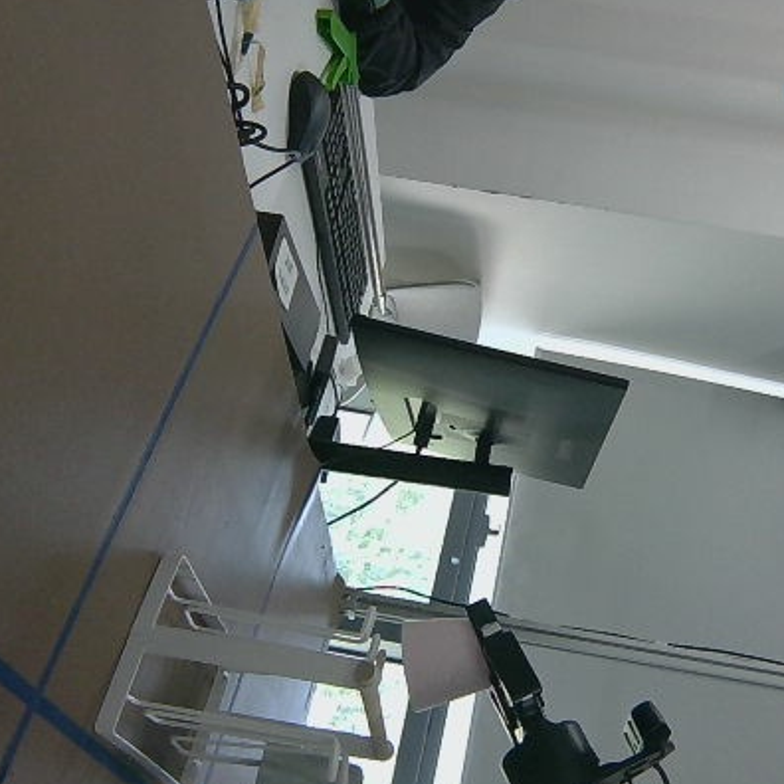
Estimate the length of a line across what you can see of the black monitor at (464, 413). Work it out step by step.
Physical span ~ 31.1 cm
Edge pixels: (369, 391), (600, 446)
Span in the image = sqrt((600 - 369)**2 + (446 - 391)**2) = 237 px
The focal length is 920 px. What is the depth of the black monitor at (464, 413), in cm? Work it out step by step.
Depth = focal length * physical span / span in the image = 920 * 31.1 / 237 = 120.7 cm
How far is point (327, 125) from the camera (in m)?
1.150
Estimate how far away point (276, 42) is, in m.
1.014
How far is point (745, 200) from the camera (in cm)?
237.8
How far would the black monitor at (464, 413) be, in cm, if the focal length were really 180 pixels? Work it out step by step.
Depth = focal length * physical span / span in the image = 180 * 31.1 / 237 = 23.6 cm
